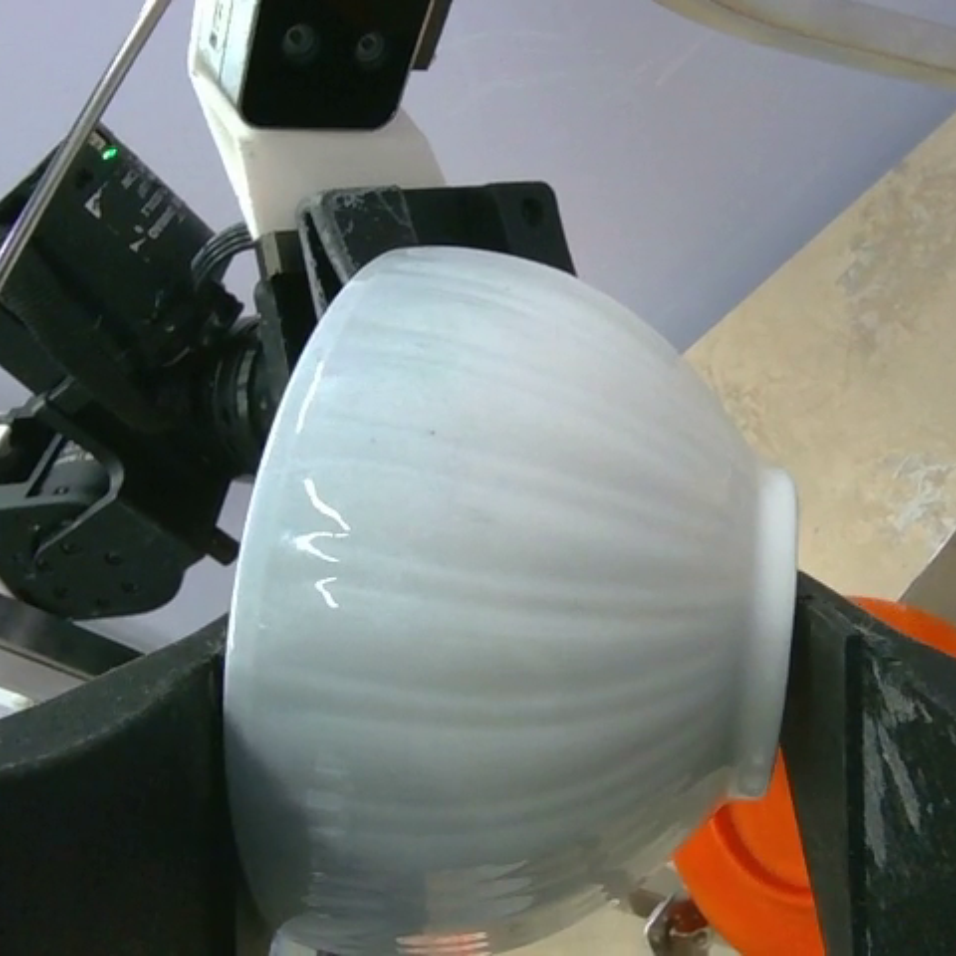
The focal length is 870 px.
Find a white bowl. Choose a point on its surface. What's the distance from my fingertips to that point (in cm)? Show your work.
Where the fingertips would meet: pixel (546, 580), depth: about 15.0 cm
White bowl: pixel (518, 576), depth: about 9.6 cm
Ahead = object depth - fingertip depth = 9.6 - 15.0 = -5.4 cm
Right of the fingertips: about -0.2 cm
Down from the fingertips: about -0.6 cm
Distance = sqrt(ahead^2 + right^2 + down^2) = sqrt((-5.4)^2 + (-0.2)^2 + (-0.6)^2) = 5.4 cm
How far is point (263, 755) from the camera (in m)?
0.093
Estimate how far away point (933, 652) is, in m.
0.101
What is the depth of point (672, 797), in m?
0.109
